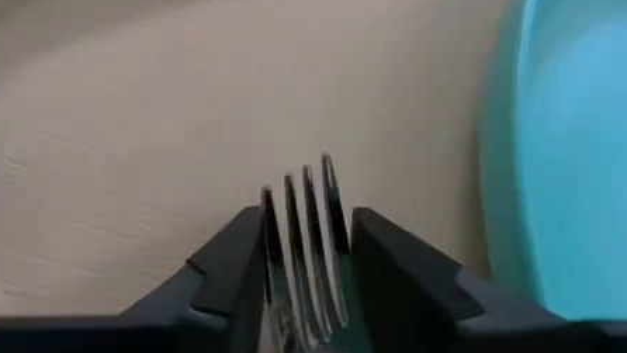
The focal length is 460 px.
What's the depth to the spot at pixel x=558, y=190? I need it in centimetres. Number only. 15.8
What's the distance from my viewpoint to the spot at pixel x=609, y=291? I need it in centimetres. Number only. 16.0
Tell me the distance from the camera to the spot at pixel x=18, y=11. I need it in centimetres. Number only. 9.8
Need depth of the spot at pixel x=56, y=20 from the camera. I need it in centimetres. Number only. 10.2
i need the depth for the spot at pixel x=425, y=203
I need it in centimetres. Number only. 14.1
